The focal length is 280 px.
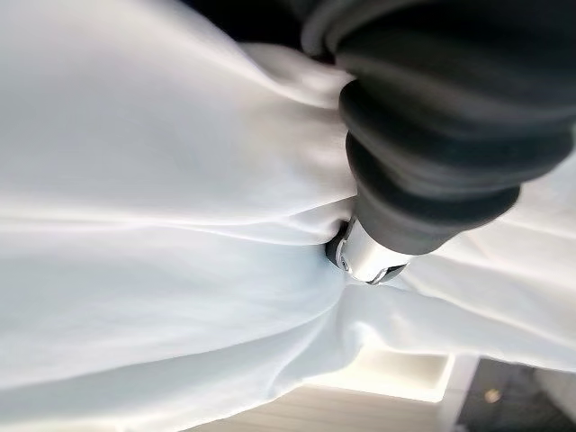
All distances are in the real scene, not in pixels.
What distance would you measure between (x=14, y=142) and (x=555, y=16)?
137 mm

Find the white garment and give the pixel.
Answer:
(161,217)

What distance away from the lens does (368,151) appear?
3.23 inches

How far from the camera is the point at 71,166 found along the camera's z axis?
0.308 feet

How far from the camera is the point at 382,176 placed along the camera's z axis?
0.268 ft

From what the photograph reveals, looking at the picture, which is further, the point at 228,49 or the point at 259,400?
the point at 259,400

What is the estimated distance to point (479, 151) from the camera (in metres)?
0.06

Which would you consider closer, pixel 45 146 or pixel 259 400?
pixel 45 146

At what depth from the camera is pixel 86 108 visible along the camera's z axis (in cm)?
8.7

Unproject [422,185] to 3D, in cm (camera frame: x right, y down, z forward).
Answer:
(3.5, -1.3, 7.6)

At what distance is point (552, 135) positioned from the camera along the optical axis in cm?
6.1

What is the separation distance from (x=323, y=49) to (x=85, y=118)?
0.249 feet

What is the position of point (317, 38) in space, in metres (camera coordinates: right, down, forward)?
(0.005, -0.042, 0.061)

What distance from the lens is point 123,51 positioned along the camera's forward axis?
0.08m

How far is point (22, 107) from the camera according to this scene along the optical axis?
0.08 meters

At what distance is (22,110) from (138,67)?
1.52 inches

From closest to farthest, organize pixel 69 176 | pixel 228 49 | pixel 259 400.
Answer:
pixel 228 49, pixel 69 176, pixel 259 400
